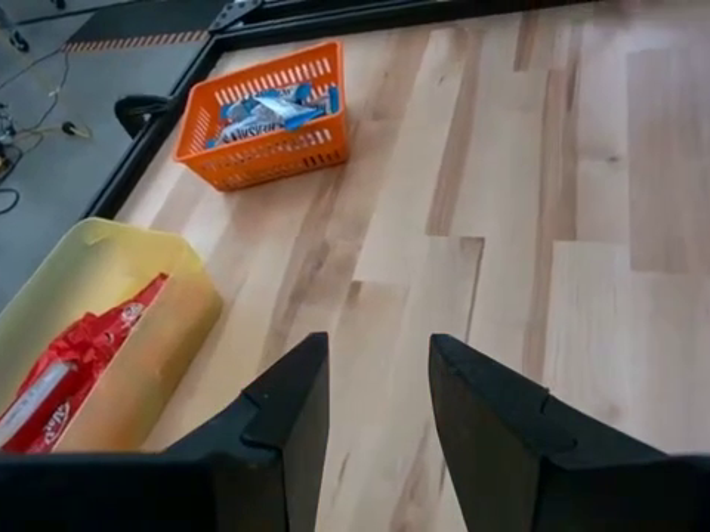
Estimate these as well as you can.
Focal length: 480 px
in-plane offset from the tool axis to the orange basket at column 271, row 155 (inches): 2.6 to the left, 0.3 up
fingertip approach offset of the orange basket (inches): 12.4
